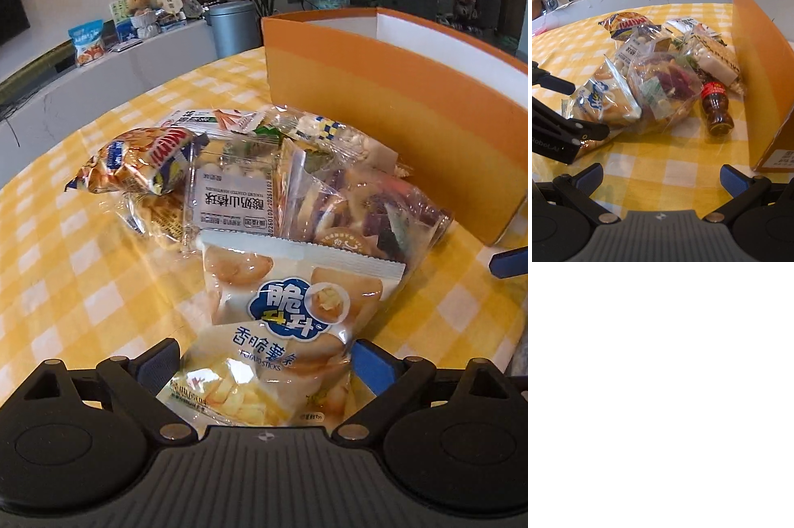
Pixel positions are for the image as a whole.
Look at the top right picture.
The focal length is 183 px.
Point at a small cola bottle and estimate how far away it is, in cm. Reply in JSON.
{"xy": [716, 106], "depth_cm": 17.7}
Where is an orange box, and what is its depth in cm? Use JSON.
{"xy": [774, 94], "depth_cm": 10.8}
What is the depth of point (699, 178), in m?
0.160
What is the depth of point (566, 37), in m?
0.451
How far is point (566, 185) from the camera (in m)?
0.078
